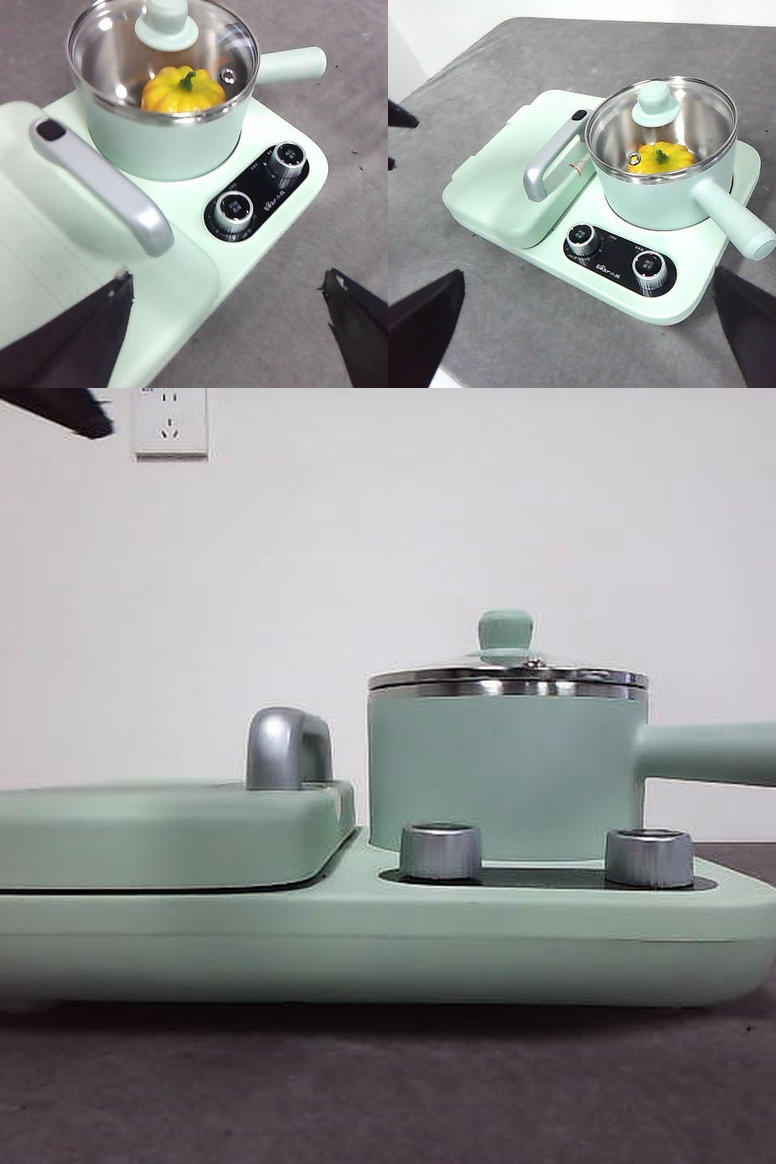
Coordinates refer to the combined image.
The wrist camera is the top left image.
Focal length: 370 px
finger alignment to the pumpkin at (182,91) (cm; use signs: + is left and down): +4.4, -4.3
the pumpkin at (182,91) axial distance ahead of gripper (cm): 23.5
